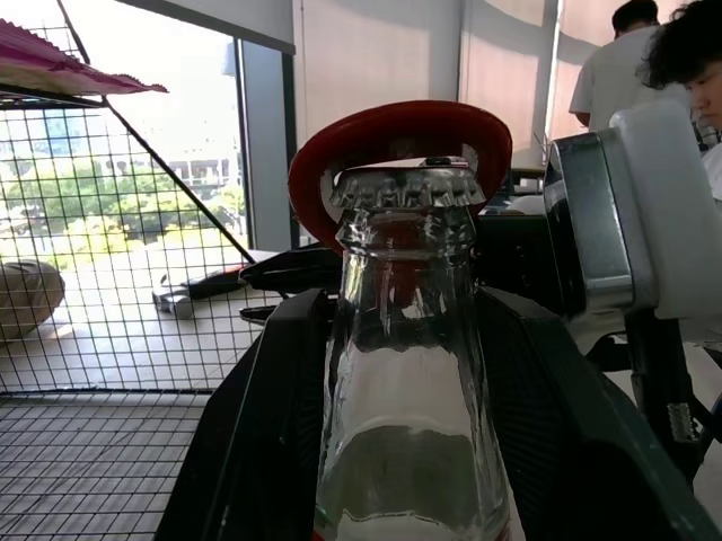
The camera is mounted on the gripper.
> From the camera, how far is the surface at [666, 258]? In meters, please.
0.093 metres
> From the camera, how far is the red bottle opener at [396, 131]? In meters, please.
0.078 metres
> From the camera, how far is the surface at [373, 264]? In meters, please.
0.088 metres
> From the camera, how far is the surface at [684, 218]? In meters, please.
0.091 metres
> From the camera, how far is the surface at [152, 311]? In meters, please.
0.496 metres
